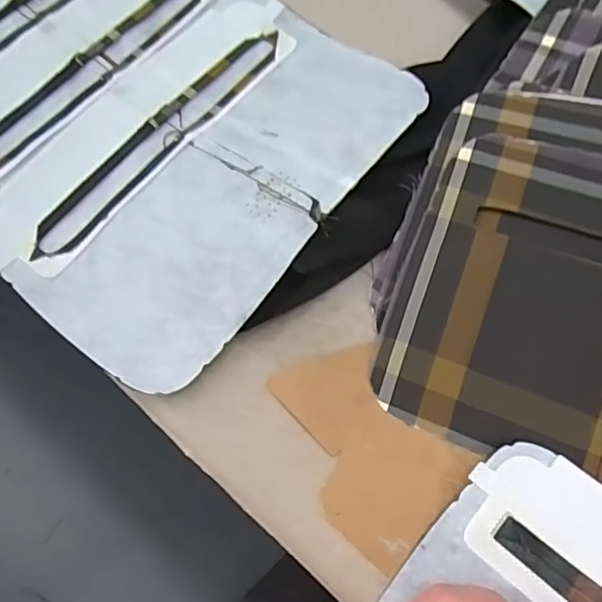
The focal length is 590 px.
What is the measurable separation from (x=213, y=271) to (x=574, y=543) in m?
0.174

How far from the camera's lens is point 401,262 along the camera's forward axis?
251 millimetres

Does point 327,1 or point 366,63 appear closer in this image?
point 366,63

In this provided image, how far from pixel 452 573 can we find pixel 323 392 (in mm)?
82

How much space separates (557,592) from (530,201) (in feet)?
0.490

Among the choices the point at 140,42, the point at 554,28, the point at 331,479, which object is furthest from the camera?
the point at 140,42

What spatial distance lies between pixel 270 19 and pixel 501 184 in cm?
15.0

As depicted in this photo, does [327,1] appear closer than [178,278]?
No

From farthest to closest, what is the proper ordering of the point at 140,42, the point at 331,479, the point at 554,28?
the point at 140,42 → the point at 554,28 → the point at 331,479

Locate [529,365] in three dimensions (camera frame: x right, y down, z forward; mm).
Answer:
(91, 26, 237)

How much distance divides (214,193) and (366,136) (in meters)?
0.073

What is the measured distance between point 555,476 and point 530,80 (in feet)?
0.557

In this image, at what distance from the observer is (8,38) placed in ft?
0.955

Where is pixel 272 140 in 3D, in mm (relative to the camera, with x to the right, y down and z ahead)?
(-13, -73, 268)

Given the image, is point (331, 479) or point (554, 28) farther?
point (554, 28)

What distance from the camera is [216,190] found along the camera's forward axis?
0.255m

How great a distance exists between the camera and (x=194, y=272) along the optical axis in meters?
0.243

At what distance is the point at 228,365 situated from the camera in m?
0.243

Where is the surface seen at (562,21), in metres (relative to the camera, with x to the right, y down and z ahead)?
(0.118, -0.126, 0.268)

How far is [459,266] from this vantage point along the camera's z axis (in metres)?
0.244

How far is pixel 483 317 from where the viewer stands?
0.240 meters

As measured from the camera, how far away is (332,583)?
0.218 metres

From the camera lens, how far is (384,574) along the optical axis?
21.7cm
